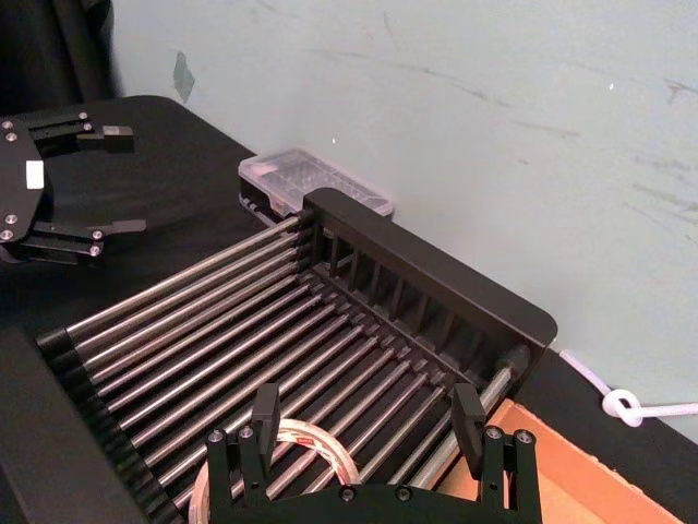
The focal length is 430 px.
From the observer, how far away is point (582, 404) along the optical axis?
1.081 feet

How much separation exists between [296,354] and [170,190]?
28.9 cm

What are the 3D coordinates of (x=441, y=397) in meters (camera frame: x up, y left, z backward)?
(-0.095, -0.066, -0.314)

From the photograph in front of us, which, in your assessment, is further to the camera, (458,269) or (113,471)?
(458,269)

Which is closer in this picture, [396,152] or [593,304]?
[593,304]

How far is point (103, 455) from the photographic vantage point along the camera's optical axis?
18.1cm

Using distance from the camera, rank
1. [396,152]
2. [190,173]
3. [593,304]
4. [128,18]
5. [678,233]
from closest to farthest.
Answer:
[678,233]
[593,304]
[396,152]
[190,173]
[128,18]

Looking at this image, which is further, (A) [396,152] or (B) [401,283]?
(A) [396,152]

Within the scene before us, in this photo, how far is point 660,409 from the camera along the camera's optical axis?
0.310 metres

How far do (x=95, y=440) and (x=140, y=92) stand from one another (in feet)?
2.586

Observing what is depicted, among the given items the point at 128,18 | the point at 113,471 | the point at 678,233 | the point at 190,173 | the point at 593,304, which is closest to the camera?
the point at 113,471

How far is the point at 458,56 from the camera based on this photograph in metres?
0.324

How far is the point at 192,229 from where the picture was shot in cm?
44.5

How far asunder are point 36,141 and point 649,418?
1.548 feet

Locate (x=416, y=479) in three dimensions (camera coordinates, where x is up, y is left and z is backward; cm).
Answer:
(-9.8, -3.0, -19.7)

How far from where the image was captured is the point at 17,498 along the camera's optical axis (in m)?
0.167

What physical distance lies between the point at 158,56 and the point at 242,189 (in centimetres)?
39.4

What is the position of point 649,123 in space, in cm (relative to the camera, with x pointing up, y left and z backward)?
(8.7, -17.9, -25.6)

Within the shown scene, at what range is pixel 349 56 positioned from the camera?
401 mm

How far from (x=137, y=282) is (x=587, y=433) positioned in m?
0.385

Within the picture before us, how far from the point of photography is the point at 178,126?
2.067ft

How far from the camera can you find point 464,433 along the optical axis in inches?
6.39

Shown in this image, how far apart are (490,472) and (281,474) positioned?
6.18 inches
